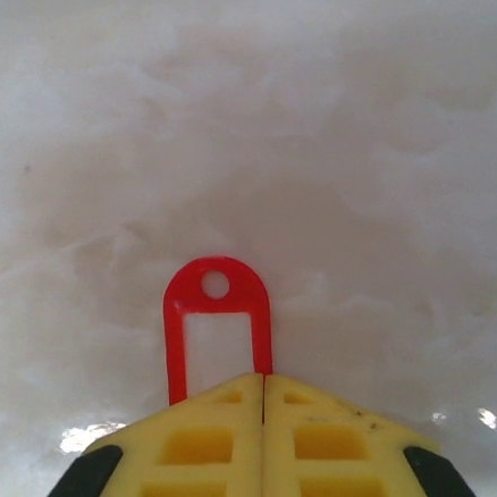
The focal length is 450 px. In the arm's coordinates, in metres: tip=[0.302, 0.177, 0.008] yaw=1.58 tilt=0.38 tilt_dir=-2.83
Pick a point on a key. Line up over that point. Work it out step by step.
Key: at (217, 327)
Going straight down, the gripper lands at: (266, 393)
Gap right in the image ~ -0.011 m
Gap up in the image ~ 0.015 m
Image right, in the arm's axes = (cos(yaw), sin(yaw)) = (cos(1.58), sin(1.58)) = (-0.009, 1.000)
Image up, in the arm's axes = (-sin(yaw), cos(yaw)) = (-1.000, -0.009)
Move = gap right * image right + gap up * image up = -0.011 * (-0.009, 1.000) + 0.015 * (-1.000, -0.009) = (-0.015, -0.011) m
Target = tip + move = (0.302, 0.177) + (-0.015, -0.011) = (0.287, 0.166) m
Distance to move = sqrt((-0.015)**2 + (-0.011)**2) = 0.019 m
Lined up before moving (within 0.02 m)? 0.019 < 0.02, so yes
